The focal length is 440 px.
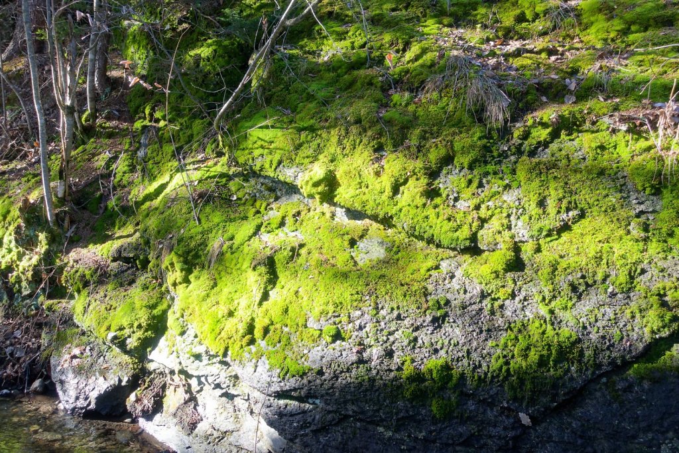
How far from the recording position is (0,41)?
6.37 metres

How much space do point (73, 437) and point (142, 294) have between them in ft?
4.45

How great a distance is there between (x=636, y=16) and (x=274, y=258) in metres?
4.42

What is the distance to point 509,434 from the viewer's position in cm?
293

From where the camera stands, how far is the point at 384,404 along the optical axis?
3141mm

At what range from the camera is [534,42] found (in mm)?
4746

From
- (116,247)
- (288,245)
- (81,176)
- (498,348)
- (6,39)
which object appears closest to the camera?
(498,348)

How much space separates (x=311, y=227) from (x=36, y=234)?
368 centimetres

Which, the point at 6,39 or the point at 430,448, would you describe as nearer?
the point at 430,448

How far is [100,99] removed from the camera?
6.83 metres

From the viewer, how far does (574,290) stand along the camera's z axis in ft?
10.4

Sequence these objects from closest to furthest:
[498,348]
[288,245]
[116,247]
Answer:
[498,348]
[288,245]
[116,247]

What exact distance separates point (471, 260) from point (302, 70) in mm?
3146

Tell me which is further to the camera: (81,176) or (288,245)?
(81,176)

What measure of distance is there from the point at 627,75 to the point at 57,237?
6337 mm

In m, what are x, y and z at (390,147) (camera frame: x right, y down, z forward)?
(0.48, -0.75, 4.21)

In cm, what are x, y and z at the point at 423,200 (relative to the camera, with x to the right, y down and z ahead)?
(72, -22, 380)

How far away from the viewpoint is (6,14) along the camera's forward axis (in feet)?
26.6

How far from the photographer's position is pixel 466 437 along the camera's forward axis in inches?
118

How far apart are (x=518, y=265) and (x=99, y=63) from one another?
6.69 metres

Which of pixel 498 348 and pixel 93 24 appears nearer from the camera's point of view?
pixel 498 348

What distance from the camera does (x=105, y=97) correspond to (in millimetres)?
6848

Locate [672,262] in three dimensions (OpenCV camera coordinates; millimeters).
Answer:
(2286, 246, 3055)
